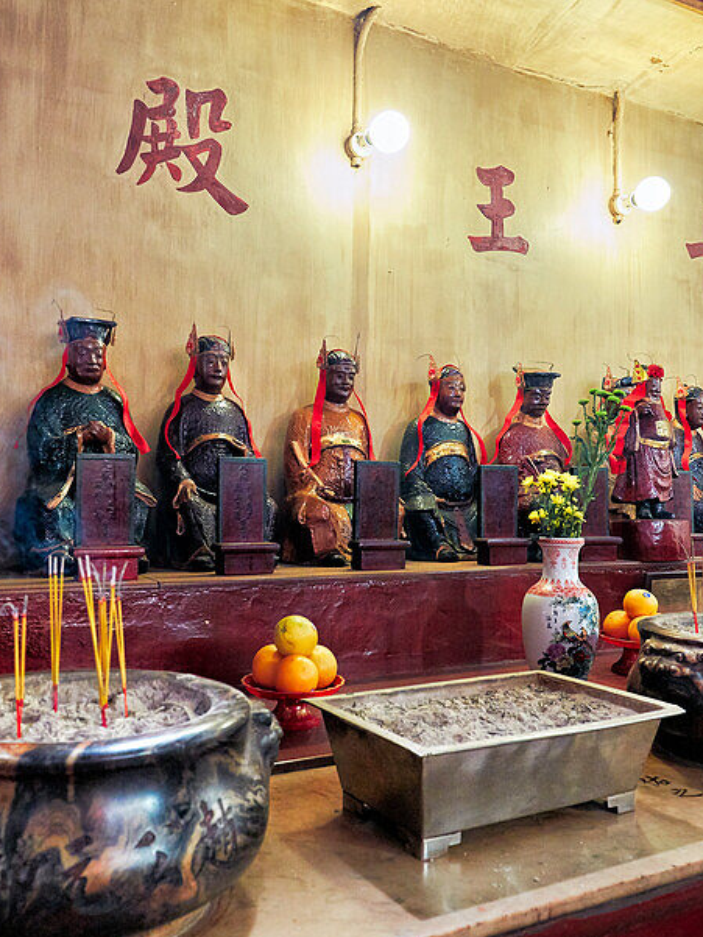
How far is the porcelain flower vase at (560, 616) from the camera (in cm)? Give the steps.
Edges: (561, 537), (561, 674)
Actual span: about 38.5 cm
Span in pixels = 674 - 537 = 137 px
Focal length: about 810 px
Distance = focal length * actual span / span in pixels = 810 * 38.5 / 137 = 227.6 cm
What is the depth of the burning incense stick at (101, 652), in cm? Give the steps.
Edges: (82, 560), (105, 726)
Actual span: about 28.3 cm
Span in pixels = sqrt((105 - 82)^2 + (726 - 560)^2) = 168 px
Distance = focal length * actual span / span in pixels = 810 * 28.3 / 168 = 136.4 cm
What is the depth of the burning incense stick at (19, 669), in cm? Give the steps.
Edges: (23, 601), (22, 737)
Actual span: about 22.1 cm
Span in pixels = sqrt((23 - 22)^2 + (737 - 601)^2) = 136 px
Distance = focal length * actual span / span in pixels = 810 * 22.1 / 136 = 131.6 cm
